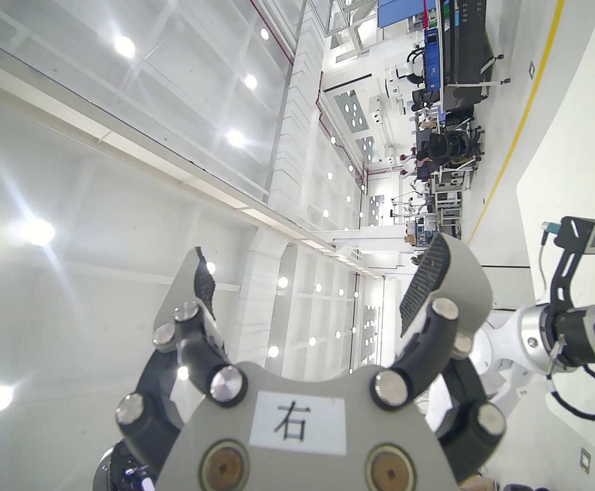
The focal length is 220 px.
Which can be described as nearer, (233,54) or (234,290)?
(234,290)

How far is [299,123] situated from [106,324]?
5105 millimetres

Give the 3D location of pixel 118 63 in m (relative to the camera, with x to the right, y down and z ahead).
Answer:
(-2.534, -2.406, 2.937)

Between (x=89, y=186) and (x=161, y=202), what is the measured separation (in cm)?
89.8

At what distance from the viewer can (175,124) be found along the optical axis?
3570mm

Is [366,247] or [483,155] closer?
[483,155]

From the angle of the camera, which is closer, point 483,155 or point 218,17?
point 483,155

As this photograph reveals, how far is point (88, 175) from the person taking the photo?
8.913ft

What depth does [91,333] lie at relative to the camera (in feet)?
8.601

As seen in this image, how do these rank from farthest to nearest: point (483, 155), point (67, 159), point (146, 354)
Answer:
point (483, 155)
point (146, 354)
point (67, 159)

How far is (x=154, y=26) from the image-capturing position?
10.788 ft

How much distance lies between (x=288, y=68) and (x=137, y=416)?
7.129 m

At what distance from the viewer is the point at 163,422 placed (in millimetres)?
61

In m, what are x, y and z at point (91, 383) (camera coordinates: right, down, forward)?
(-2.612, 1.945, 2.556)

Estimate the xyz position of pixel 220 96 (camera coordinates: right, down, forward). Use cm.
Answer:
(-146.8, -262.2, 423.6)

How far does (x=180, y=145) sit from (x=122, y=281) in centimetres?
224.4

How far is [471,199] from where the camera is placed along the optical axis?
182.88 inches

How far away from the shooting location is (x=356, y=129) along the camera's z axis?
6.826 meters

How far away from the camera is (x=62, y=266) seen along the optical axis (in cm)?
248.2

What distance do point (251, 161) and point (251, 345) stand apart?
363.0 cm

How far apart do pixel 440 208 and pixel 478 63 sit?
3.682 m

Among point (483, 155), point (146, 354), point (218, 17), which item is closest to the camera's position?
point (146, 354)

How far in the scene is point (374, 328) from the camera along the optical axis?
640.5 cm
